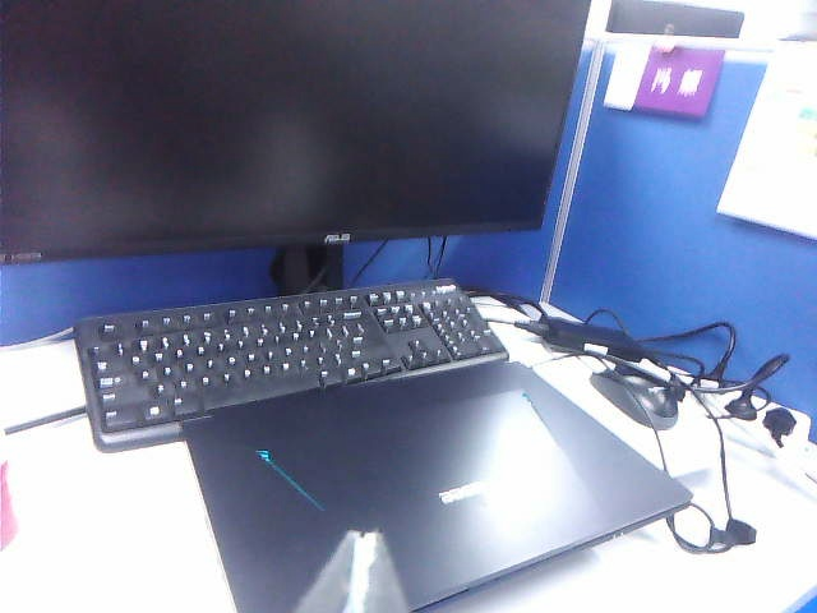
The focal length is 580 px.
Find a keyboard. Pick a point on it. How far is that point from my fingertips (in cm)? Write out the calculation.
Where the fingertips would meet: at (362, 540), depth ≈ 9.5 cm
Keyboard: at (275, 349), depth ≈ 59.4 cm
Ahead = object depth - fingertip depth = 59.4 - 9.5 = 49.9 cm
Right of the fingertips ≈ -13.9 cm
Down from the fingertips ≈ 0.4 cm
Distance = sqrt(ahead^2 + right^2 + down^2) = sqrt(49.9^2 + (-13.9)^2 + 0.4^2) = 51.8 cm
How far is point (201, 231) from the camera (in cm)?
54.8
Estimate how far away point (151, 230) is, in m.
0.524
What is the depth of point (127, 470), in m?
0.461
